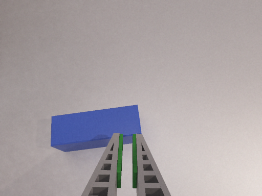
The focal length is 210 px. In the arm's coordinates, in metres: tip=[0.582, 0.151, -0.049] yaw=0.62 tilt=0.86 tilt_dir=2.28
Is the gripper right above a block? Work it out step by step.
Block: pixel (94, 128)
Going straight down, the gripper lands at: (132, 150)
Error right in the image: about -0.025 m
Error up in the image: about 0.012 m
Image right, in the arm's axes = (cos(yaw), sin(yaw)) = (cos(0.62), sin(0.62)) = (0.814, 0.581)
Image up, in the arm's axes = (-sin(yaw), cos(yaw)) = (-0.581, 0.814)
Move = error right * image right + error up * image up = -0.025 * (0.814, 0.581) + 0.012 * (-0.581, 0.814) = (-0.027, -0.005) m
New position = tip + move = (0.582, 0.151) + (-0.027, -0.005) = (0.555, 0.146) m
Length of the move = sqrt((-0.027)^2 + (-0.005)^2) = 0.027 m
Lined up (within 0.02 m)? 0.027 >= 0.02, so no
